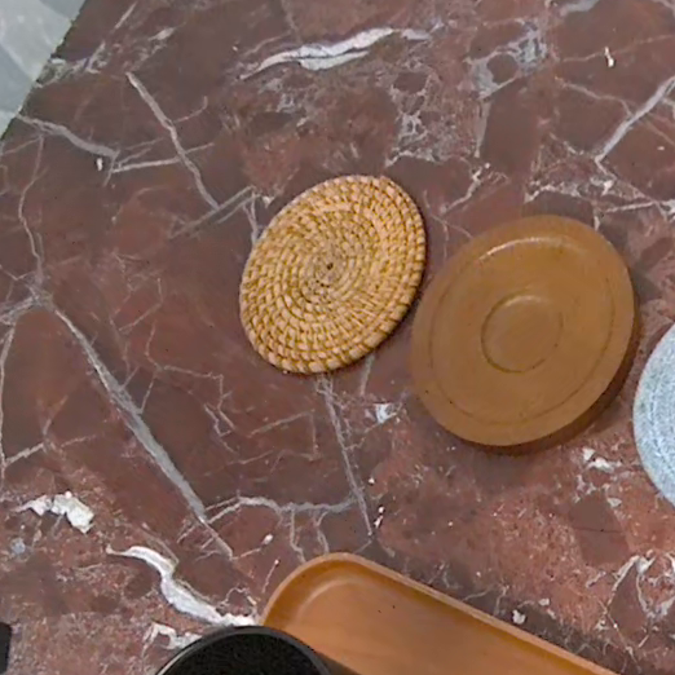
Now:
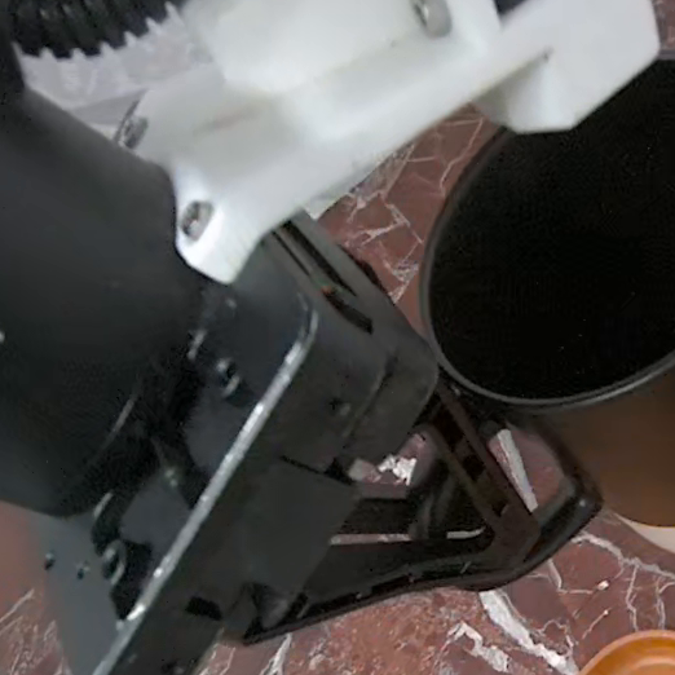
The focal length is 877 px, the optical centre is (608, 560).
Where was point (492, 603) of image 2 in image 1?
[174, 594]
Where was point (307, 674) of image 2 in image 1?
out of view
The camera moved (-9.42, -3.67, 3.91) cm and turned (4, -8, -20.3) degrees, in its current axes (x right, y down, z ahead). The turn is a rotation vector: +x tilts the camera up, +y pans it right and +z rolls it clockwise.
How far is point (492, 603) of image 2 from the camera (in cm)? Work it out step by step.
In image 1: (174, 594)
Lens distortion: small
Corrected for the turn = (174, 594) rotated by (-4, 8, 20.3) degrees = (319, 527)
Shift in x = 319 - 492 = -173 px
Pixels from centre = 319 - 608 = -289 px
Depth = (focal length * move right - pixels from centre * move ahead) / shift = (877 * (-9.42) - (-289) * 3.91) / (-173) = (-8261.34 - (-1129.99)) / (-173) = -7131.35 / (-173) = 41.2 cm
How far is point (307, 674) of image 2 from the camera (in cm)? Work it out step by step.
In image 1: out of view, so can't triangulate
Estimated depth ≈ 42.6 cm
